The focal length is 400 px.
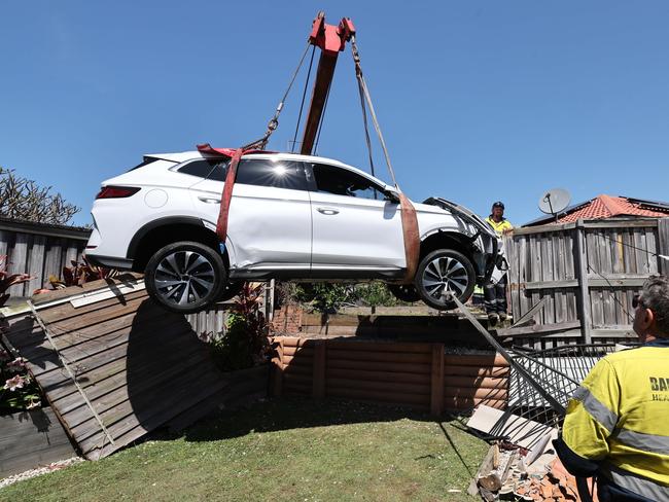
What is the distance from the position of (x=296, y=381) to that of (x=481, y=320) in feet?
11.8

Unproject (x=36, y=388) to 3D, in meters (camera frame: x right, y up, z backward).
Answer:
(-3.56, -1.64, -4.80)

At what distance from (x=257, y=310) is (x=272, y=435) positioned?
2.48 metres

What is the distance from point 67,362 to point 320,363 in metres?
3.59

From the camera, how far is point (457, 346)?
717 centimetres

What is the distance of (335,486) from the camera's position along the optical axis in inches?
158

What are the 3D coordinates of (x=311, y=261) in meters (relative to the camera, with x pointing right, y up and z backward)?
(-0.26, -0.12, -4.57)

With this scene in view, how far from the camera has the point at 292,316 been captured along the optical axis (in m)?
9.40

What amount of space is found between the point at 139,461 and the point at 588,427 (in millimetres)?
4732

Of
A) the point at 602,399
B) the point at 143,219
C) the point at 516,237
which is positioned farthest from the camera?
the point at 516,237

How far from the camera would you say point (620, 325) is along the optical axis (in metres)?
6.92

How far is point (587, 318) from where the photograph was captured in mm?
6988

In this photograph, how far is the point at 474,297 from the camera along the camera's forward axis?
51.3 feet

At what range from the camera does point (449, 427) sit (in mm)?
5430

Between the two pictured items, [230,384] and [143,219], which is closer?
[143,219]

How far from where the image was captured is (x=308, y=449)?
192 inches

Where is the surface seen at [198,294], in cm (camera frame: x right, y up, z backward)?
(-148, -48, -436)

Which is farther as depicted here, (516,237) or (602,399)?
(516,237)

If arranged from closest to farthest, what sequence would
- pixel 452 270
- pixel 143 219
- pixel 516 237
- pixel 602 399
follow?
pixel 602 399 → pixel 143 219 → pixel 452 270 → pixel 516 237

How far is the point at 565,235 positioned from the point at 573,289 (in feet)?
3.31

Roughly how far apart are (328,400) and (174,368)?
8.16ft

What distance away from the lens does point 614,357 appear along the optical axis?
68.2 inches
